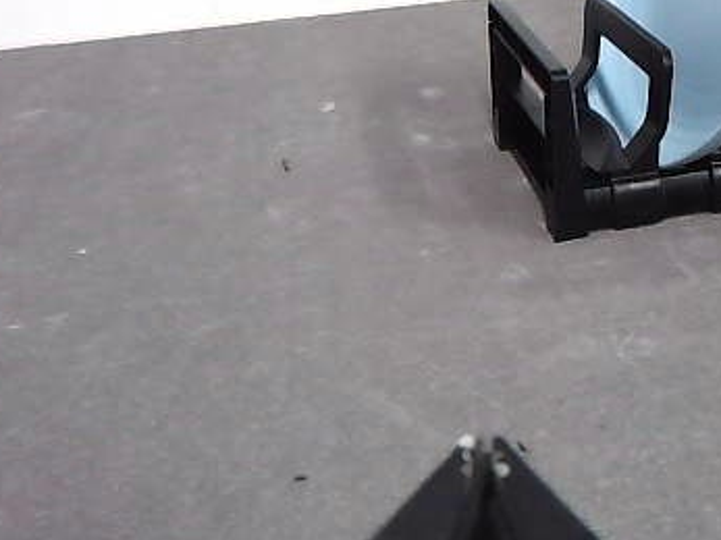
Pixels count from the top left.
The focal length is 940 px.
farther from lens, the spot at (368,447) or the spot at (420,277)	the spot at (420,277)
the spot at (701,327) depth value	0.353 m
the spot at (420,277) → the spot at (364,152) length	0.137 m
depth to the spot at (557,177)	0.408 m
depth of the spot at (345,449)	0.322 m
depth to the spot at (206,312)	0.406 m
